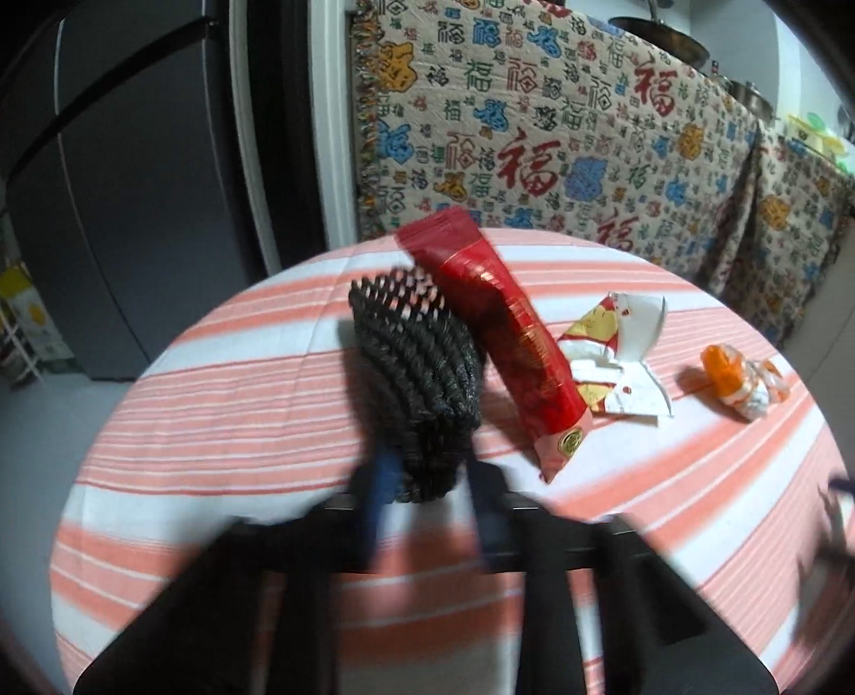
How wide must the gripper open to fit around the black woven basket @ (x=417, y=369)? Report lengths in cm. 4.5 cm.
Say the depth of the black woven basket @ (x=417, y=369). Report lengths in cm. 11.9 cm.
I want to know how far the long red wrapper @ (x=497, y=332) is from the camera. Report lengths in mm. 131 mm.
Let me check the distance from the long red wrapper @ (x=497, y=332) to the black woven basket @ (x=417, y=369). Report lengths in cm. 3.7 cm.
